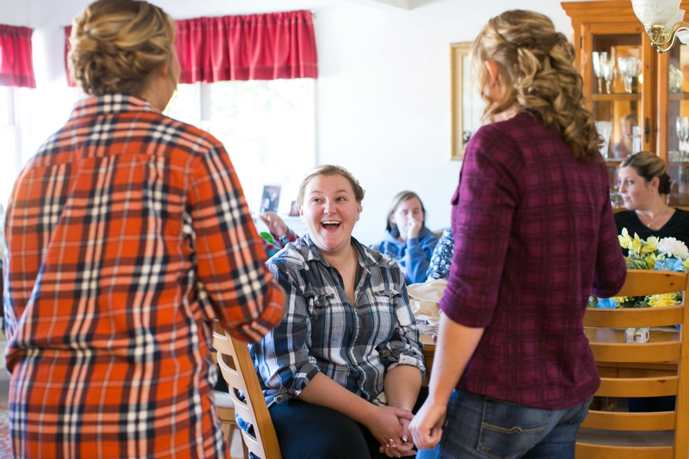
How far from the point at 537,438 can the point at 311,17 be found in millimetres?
3933

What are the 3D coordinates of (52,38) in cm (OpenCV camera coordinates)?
(-227, -149, 504)

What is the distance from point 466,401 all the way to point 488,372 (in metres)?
0.07

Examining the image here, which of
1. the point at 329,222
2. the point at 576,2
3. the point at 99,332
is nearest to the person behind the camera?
the point at 99,332

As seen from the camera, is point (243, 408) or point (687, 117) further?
point (687, 117)

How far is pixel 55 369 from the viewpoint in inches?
34.9

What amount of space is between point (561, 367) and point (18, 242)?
2.80ft

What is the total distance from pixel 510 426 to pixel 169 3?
4542 millimetres

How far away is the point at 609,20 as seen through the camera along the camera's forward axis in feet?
12.0

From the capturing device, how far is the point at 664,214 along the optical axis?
3.21 meters

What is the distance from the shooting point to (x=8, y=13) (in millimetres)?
4949

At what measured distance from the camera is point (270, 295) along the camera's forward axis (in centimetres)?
98

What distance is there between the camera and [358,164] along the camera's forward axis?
4551 millimetres

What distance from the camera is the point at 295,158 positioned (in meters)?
4.76

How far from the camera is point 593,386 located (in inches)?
42.8

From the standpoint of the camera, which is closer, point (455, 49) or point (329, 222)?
point (329, 222)

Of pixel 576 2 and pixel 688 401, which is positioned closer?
pixel 688 401

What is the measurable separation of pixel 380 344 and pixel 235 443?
141 cm

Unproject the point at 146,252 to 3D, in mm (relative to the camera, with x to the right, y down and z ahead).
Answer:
(-273, 32, 895)

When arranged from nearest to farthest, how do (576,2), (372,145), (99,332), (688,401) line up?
(99,332) < (688,401) < (576,2) < (372,145)

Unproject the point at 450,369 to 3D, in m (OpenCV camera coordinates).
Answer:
(0.16, 0.22, 1.01)

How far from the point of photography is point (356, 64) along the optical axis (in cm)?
449

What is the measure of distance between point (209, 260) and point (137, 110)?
0.81ft
